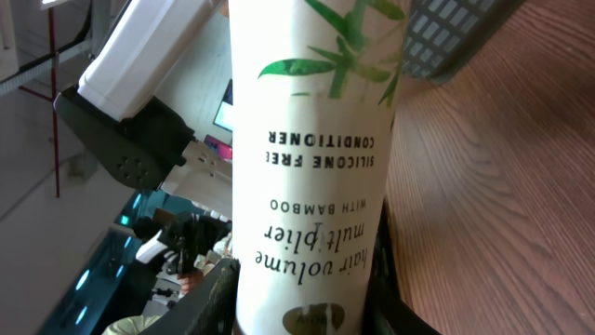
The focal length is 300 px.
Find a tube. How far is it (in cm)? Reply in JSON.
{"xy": [317, 47], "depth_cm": 6.0}
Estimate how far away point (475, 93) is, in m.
0.472
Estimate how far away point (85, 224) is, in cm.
398.6
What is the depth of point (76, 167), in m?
4.113
